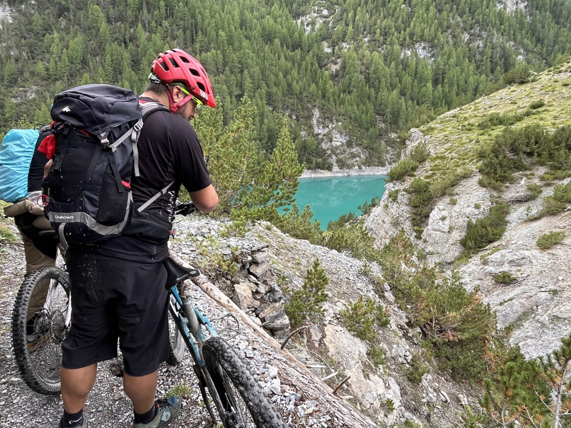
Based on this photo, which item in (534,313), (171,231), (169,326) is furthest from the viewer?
(534,313)

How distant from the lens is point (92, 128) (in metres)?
1.55

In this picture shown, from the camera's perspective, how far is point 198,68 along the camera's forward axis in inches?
84.2

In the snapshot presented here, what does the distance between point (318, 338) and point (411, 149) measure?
23724mm

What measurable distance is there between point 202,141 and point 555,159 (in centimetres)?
1885

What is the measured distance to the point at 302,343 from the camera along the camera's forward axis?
196 inches

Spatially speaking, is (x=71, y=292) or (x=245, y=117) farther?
(x=245, y=117)

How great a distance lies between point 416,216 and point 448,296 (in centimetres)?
1319

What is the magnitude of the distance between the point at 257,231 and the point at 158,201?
5.19 meters

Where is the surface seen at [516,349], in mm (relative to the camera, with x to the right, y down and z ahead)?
(5234, 3064, 7045)

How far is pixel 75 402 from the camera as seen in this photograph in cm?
204

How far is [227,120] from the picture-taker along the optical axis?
76.0m

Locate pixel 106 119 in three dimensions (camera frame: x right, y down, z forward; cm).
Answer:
(-87, -46, 157)

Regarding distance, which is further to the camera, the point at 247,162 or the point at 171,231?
the point at 247,162

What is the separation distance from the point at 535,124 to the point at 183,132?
22.4m

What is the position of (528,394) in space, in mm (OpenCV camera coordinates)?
(2653, 1968, 3374)

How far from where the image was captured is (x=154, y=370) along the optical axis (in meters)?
2.03

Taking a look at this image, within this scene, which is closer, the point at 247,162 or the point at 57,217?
the point at 57,217

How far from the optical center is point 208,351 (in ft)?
6.86

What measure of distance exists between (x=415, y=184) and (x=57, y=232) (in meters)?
21.3

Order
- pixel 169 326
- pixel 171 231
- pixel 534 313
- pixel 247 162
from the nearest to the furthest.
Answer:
pixel 171 231 < pixel 169 326 < pixel 247 162 < pixel 534 313

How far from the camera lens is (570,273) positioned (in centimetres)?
1028

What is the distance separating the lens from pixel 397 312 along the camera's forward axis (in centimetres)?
757
